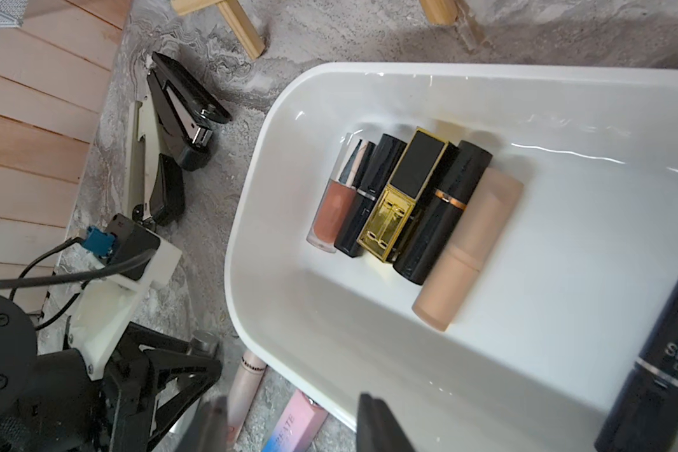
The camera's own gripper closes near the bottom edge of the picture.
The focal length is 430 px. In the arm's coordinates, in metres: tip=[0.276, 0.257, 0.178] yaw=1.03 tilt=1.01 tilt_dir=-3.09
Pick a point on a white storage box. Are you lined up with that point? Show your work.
White storage box: at (504, 70)
Spot straight below the gripper: (518, 376)
Error right in the picture ≈ 0.031 m (as if seen from straight overhead; perspective puts the point's pixel left of the landing spot)
Error up in the picture ≈ 0.118 m
Picture right, in the arm's axes = (cos(yaw), sin(yaw)) = (cos(1.03), sin(1.03)) = (0.515, 0.857)
Picture up, in the arm's axes = (-sin(yaw), cos(yaw)) = (-0.857, 0.515)
Move = error right × picture right + error up × picture up = 0.031 × (0.515, 0.857) + 0.118 × (-0.857, 0.515) = (-0.085, 0.087) m
Goal = tip + move = (0.276, 0.257) + (-0.085, 0.087) = (0.191, 0.344) m
Distance to move = √((-0.085)² + 0.087²) = 0.122 m
Lined up (within 0.02 m)? 0.122 ≥ 0.02, so no
